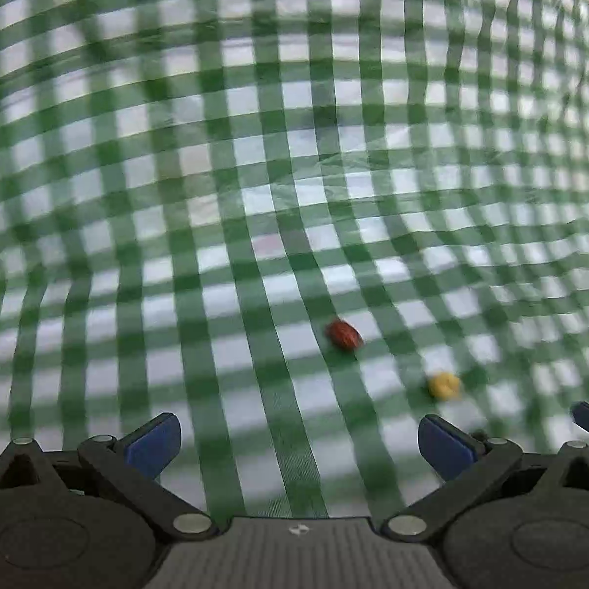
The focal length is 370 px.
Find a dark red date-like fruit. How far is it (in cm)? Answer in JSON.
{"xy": [343, 336], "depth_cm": 32.6}
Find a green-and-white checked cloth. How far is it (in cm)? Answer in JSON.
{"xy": [158, 193], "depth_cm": 35.7}
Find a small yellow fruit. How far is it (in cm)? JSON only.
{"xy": [445, 387], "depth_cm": 30.4}
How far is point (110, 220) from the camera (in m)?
0.350
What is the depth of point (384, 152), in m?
0.410
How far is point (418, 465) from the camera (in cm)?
27.7
